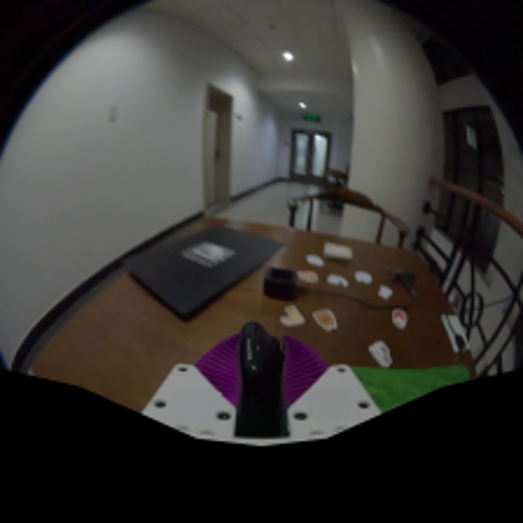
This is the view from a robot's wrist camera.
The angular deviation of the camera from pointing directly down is 60°.
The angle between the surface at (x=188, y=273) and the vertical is 89°.
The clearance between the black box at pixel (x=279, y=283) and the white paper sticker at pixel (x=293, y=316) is 0.7 inches.
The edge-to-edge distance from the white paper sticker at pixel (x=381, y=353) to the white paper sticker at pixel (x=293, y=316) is 4.2 inches.
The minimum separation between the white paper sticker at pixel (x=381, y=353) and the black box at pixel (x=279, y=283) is 5.6 inches.
